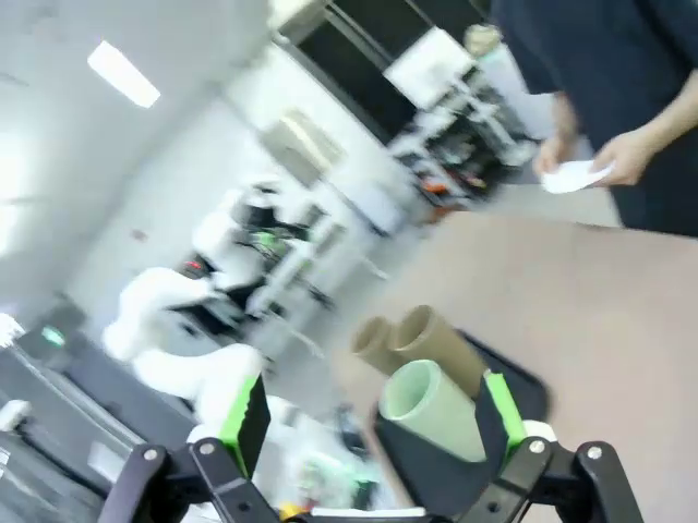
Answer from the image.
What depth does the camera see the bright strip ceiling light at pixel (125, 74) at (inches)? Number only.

85.9

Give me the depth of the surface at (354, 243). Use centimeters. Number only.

446.7

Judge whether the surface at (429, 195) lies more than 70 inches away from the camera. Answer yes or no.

yes

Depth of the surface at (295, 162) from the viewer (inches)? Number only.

165.2

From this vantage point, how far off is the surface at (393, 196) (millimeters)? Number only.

4531

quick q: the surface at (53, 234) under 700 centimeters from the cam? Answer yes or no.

yes

